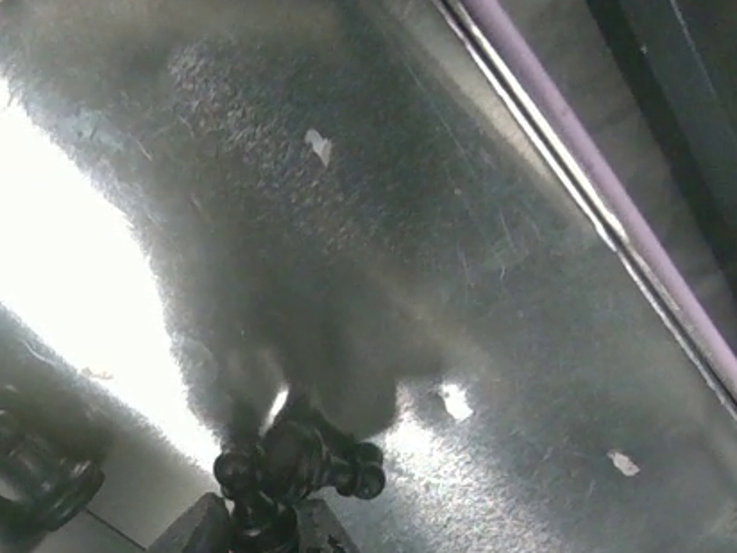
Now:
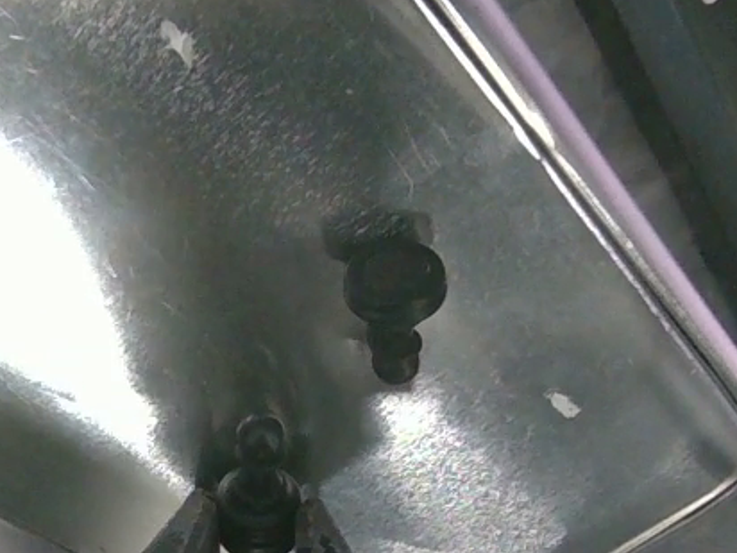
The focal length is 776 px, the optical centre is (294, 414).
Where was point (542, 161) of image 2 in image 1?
[618, 253]
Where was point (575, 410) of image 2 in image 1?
[634, 470]
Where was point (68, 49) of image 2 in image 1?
[229, 149]
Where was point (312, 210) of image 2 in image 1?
[415, 287]
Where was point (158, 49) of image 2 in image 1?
[302, 151]
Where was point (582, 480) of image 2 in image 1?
[635, 534]
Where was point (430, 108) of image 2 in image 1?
[524, 208]
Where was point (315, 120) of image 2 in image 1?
[426, 214]
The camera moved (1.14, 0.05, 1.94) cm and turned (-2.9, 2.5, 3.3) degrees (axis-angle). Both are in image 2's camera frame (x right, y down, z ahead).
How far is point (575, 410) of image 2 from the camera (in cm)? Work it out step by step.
Same point in image 1: (634, 470)
Lens distortion: small
Corrected for the turn = (634, 470) rotated by (2.9, -2.5, -3.3) degrees = (595, 412)
Disparity in x = 595 − 575 = 20 px
Pixels from centre = 595 − 294 = 301 px
Depth = (focal length × move right − pixels from centre × move ahead) ÷ disparity = (776 × 1.14 − 301 × 1.94) ÷ 20 = (884.64 − 583.94) ÷ 20 = 300.7 ÷ 20 = 15.0 cm
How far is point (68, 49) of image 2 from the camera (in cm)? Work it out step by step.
Same point in image 1: (229, 149)
Lens distortion: small
Corrected for the turn = (229, 149) rotated by (2.9, -2.5, -3.3) degrees = (177, 108)
Disparity in x = 177 − 68 = 109 px
Pixels from centre = 177 − 294 = -117 px
Depth = (focal length × move right − pixels from centre × move ahead) ÷ disparity = (776 × 1.14 − (-117) × 1.94) ÷ 109 = (884.64 − (-226.98)) ÷ 109 = 1111.62 ÷ 109 = 10.2 cm
